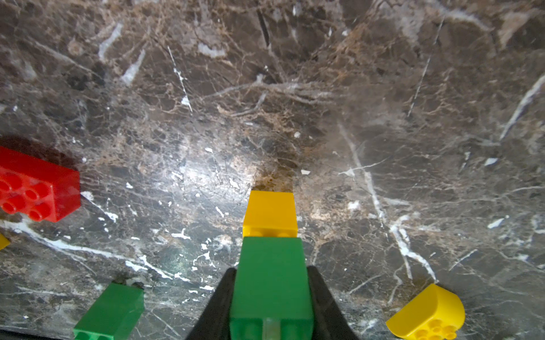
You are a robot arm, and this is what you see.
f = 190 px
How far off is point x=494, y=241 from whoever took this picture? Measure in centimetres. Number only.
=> 15.5
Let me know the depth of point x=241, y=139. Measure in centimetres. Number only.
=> 12.9
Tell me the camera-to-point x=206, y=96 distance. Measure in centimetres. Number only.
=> 11.9
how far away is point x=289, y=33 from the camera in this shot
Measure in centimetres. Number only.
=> 10.5
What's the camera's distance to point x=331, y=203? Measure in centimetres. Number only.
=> 14.6
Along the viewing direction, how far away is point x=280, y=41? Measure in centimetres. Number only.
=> 10.7
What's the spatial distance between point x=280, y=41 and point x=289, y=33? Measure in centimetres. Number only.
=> 0.7
